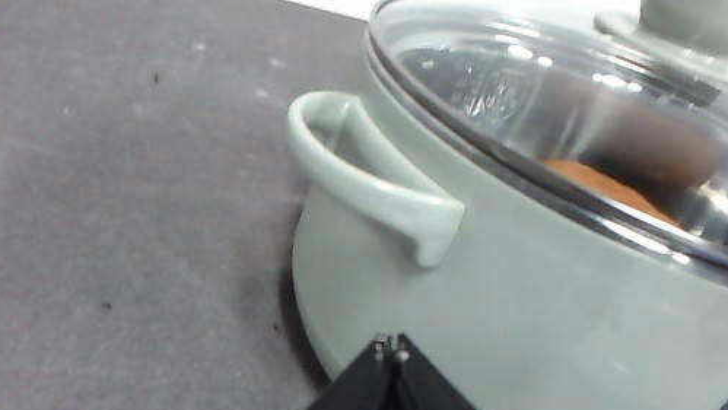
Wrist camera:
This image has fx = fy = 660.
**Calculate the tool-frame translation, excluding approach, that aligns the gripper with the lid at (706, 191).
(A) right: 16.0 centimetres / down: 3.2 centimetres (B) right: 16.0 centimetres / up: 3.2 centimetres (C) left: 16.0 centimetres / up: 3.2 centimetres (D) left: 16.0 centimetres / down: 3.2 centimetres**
(A) right: 16.0 centimetres / down: 3.2 centimetres

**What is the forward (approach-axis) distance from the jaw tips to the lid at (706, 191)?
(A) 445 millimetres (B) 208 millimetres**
(B) 208 millimetres

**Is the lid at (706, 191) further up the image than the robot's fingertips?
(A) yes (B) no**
(A) yes

